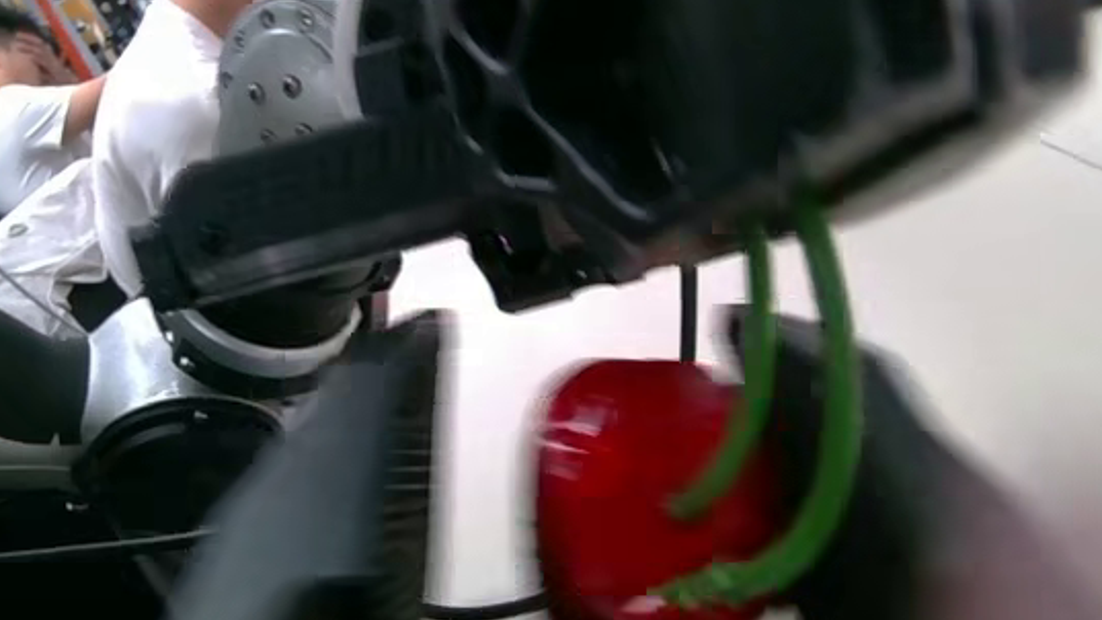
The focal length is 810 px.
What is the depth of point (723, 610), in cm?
7.0
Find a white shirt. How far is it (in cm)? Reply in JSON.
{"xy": [156, 122], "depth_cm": 83.4}
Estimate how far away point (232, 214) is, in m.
0.109
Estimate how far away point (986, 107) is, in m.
0.052
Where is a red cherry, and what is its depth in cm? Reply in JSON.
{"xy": [631, 430], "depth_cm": 7.5}
